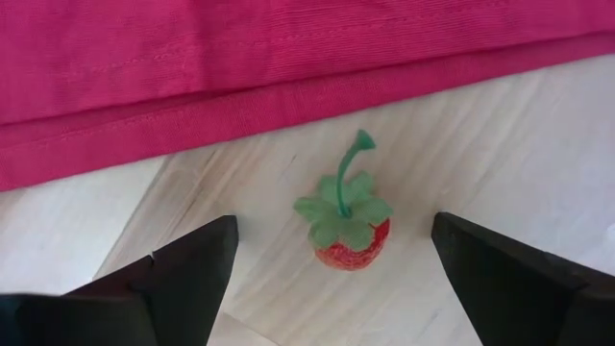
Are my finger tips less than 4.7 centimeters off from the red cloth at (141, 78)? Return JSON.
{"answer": false}
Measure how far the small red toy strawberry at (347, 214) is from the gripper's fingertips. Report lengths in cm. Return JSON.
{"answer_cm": 1.1}
